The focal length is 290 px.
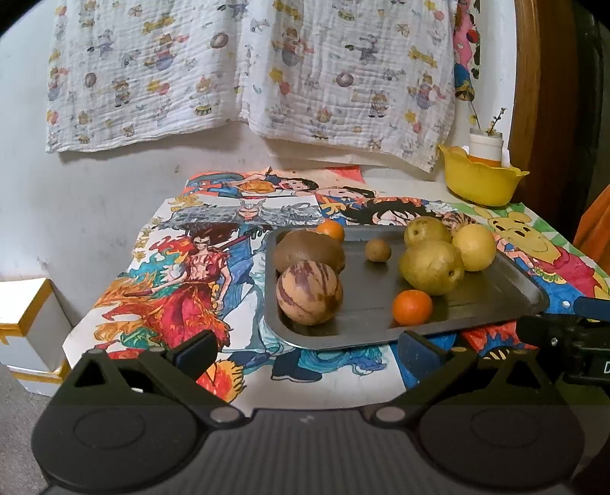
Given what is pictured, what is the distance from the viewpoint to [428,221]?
0.972ft

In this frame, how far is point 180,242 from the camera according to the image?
31.2 centimetres

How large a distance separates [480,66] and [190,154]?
29.63 inches

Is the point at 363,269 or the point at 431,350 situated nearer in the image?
the point at 431,350

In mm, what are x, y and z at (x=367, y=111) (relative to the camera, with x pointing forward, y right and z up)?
(526, 126, 321)

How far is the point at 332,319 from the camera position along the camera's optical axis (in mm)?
233

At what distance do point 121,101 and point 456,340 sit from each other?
0.702 metres

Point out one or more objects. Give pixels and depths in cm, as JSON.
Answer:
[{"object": "grey metal tray", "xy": [495, 301], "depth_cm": 25.5}, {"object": "brown kiwi", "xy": [309, 251], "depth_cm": 24.5}, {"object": "striped round fruit", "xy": [309, 292], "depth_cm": 19.7}, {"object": "yellow bowl", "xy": [479, 182], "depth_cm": 48.5}, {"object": "small brown fruit", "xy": [377, 249], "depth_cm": 30.6}, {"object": "yellow lemon", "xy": [475, 247], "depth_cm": 27.7}]

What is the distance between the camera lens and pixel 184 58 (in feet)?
1.355

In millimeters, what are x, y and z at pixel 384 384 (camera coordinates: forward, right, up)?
(176, 52, -83)

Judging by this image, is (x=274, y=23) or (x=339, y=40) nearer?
(x=274, y=23)

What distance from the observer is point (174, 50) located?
40.3 cm

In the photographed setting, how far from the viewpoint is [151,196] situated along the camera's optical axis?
57.1cm

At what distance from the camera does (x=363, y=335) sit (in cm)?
19.5

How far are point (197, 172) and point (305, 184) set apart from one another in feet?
0.791

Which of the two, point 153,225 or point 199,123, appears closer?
point 153,225

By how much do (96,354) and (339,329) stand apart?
180mm

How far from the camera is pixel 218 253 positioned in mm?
307
